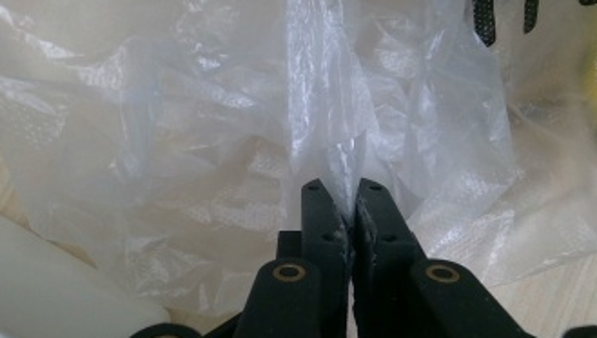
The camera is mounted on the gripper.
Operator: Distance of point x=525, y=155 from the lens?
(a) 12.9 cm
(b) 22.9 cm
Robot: a
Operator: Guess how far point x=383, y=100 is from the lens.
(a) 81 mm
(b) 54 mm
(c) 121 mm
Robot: c
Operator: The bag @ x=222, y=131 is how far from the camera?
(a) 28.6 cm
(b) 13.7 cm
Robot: b
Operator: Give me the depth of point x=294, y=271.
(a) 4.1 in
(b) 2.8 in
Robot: b
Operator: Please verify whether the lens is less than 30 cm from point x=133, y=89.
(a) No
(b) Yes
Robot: b
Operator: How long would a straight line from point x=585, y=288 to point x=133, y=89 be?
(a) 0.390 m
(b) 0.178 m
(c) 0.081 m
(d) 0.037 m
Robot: b
